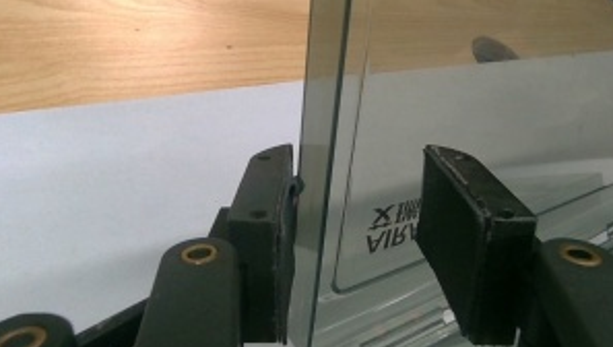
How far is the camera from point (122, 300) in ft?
0.48

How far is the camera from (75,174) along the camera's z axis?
161 millimetres

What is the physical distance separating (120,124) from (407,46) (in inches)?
4.88

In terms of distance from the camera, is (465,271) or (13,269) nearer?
(465,271)

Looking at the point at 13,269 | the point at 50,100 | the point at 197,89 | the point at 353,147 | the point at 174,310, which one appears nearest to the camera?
the point at 174,310

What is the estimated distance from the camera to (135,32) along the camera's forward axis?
232 mm

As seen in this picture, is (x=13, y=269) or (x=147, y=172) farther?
(x=147, y=172)

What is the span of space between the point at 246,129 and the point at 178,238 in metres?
0.06

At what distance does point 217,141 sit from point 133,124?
0.03m

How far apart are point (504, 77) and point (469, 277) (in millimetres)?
81

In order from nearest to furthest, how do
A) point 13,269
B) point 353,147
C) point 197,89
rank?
point 353,147 < point 13,269 < point 197,89

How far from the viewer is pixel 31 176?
0.16 m

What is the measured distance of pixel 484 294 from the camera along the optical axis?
0.07m

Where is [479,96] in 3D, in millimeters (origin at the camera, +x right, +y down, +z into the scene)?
(50, -22, 128)

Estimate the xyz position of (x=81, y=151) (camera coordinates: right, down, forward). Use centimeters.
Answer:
(-8.3, -0.8, 16.6)

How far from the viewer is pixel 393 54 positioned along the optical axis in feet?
0.32

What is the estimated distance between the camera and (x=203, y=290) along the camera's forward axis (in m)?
0.06

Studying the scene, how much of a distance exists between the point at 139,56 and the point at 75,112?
0.06 m

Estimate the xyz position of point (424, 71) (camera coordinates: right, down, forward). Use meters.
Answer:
(0.027, -0.024, 0.104)

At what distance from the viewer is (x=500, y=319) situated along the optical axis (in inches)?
2.99

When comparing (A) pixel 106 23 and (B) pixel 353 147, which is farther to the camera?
(A) pixel 106 23

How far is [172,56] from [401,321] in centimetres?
17.5

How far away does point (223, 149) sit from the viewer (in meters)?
0.19
